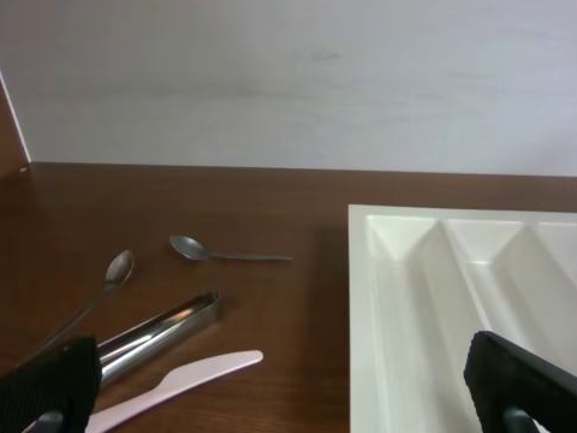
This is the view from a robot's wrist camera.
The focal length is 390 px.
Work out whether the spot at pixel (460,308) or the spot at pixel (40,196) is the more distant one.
the spot at pixel (40,196)
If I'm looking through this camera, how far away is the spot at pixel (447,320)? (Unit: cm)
about 33.0 cm
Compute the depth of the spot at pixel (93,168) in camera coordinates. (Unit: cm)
about 65.7 cm
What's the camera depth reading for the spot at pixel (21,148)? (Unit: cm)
about 67.0 cm
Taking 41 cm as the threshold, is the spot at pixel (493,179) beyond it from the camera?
yes
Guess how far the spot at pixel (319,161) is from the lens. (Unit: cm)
about 62.0 cm
